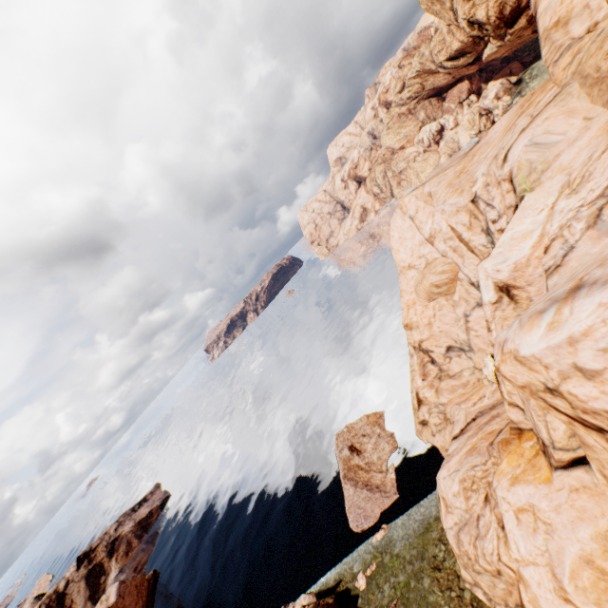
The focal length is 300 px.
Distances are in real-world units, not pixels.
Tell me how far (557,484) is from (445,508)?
1093 cm

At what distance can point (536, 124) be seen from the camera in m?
14.9

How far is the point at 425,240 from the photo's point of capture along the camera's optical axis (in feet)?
94.0

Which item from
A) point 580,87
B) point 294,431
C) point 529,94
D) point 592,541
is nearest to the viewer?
point 592,541

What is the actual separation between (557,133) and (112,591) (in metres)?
76.2

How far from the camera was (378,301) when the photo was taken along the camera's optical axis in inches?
2714

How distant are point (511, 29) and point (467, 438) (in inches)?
3694

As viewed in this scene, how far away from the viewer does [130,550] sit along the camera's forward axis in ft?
246

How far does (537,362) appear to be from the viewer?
7.37m

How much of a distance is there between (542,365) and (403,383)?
37268 millimetres

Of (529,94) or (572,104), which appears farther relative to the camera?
(529,94)

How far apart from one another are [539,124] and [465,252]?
10235 mm

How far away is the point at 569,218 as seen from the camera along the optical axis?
11688 mm

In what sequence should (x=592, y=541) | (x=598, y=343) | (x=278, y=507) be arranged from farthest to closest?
(x=278, y=507) > (x=592, y=541) > (x=598, y=343)

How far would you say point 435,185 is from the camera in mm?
24531

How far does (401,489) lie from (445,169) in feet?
102

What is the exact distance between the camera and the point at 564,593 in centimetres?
1184

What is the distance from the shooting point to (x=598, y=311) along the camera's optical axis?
6199 mm

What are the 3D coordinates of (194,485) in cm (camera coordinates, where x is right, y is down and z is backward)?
(-2727, 4522, -7556)

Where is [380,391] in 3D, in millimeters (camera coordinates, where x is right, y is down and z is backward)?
(11297, 12981, -44906)

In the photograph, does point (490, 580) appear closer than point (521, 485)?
No

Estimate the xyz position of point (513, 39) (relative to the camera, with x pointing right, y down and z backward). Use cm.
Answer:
(5142, -6495, -7462)

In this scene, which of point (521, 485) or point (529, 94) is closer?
point (521, 485)
